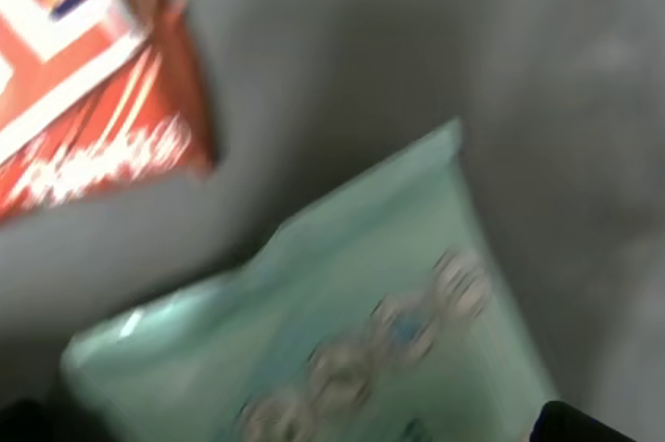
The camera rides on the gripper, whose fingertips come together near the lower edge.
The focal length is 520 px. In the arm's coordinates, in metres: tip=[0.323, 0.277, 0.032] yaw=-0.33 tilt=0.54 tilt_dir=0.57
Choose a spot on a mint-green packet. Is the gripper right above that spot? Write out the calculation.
Mint-green packet: pixel (321, 390)
Spot straight below the gripper: (279, 430)
Gap right in the picture ≈ 0.007 m
Gap up in the picture ≈ 0.007 m
Picture right, in the arm's axes = (cos(yaw), sin(yaw)) = (cos(-0.33), sin(-0.33)) = (0.946, -0.324)
Picture up, in the arm's axes = (-sin(yaw), cos(yaw)) = (0.324, 0.946)
Move = gap right · picture right + gap up · picture up = 0.007 · (0.946, -0.324) + 0.007 · (0.324, 0.946) = (0.009, 0.004) m
Goal = tip + move = (0.323, 0.277) + (0.009, 0.004) = (0.332, 0.281) m
Length of the move = √(0.009² + 0.004²) = 0.010 m
Lined up (within 0.02 m)? 0.010 < 0.02, so yes
